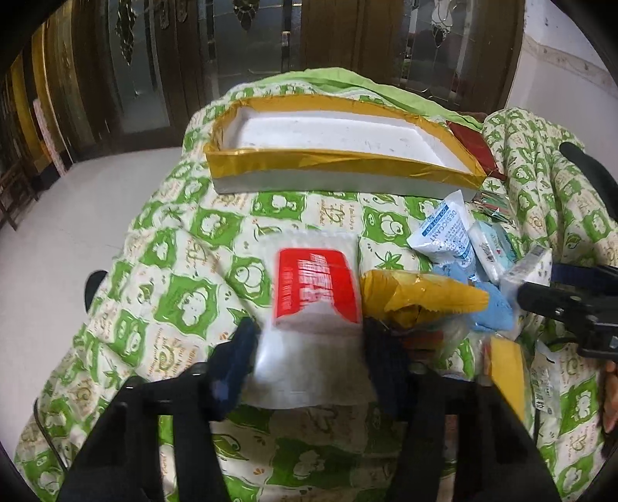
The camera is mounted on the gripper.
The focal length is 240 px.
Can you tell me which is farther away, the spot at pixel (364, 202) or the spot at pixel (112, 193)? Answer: the spot at pixel (112, 193)
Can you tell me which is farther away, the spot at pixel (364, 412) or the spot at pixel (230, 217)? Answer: the spot at pixel (230, 217)
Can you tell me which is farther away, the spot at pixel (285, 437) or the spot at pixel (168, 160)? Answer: the spot at pixel (168, 160)
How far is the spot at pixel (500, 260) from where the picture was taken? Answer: 14.5 cm
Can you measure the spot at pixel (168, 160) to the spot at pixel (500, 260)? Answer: 149.9 cm
